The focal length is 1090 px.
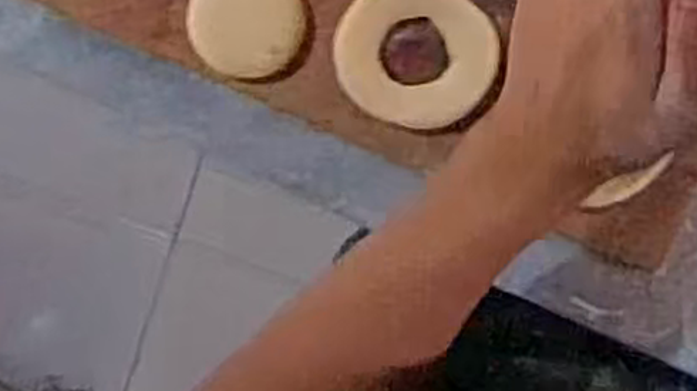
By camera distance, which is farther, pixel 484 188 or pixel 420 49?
pixel 420 49

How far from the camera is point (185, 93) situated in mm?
604

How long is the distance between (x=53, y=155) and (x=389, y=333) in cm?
130.2

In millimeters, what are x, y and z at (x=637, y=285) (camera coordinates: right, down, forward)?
(152, 47, 569)

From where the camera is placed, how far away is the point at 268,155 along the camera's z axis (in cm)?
60.2

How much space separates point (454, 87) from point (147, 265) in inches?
46.44

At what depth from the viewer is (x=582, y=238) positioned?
1.884 ft

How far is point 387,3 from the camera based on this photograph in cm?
57.4

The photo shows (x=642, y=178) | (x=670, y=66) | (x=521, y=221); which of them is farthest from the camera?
(x=642, y=178)

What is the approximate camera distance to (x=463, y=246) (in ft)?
1.563

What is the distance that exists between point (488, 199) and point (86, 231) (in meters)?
1.316

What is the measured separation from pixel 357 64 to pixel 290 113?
0.045 m

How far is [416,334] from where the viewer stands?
1.592ft

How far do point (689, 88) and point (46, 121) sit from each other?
4.671ft

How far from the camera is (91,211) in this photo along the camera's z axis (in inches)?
66.95

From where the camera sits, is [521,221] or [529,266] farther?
[529,266]

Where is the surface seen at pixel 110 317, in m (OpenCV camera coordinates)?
(-0.356, 0.182, 1.689)

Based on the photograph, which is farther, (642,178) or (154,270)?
(154,270)

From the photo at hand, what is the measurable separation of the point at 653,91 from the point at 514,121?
2.65 inches

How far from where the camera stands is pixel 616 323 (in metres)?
0.575

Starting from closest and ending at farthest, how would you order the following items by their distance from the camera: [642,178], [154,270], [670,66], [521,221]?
[670,66] → [521,221] → [642,178] → [154,270]

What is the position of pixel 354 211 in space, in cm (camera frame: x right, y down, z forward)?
(0.4, 0.8, 59.7)

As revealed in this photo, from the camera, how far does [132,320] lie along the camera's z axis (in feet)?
5.513
